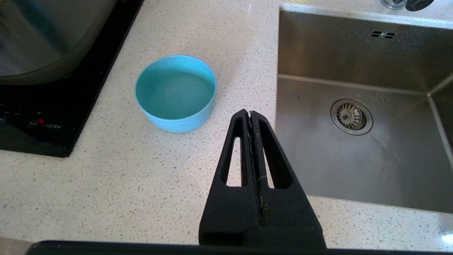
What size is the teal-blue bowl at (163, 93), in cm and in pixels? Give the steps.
True size ~ 12.4 cm
Opposite edges: (134, 93), (216, 93)
Size in the image = 216 - 134 = 82 px
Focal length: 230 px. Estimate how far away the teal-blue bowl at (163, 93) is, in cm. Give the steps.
Distance = focal length * true size / size in the image = 230 * 12.4 / 82 = 34.8 cm
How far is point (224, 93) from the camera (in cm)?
39.4
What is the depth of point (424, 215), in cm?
31.6
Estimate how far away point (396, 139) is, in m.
0.549
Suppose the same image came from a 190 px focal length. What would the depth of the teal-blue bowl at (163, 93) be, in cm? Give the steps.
Distance = focal length * true size / size in the image = 190 * 12.4 / 82 = 28.7 cm
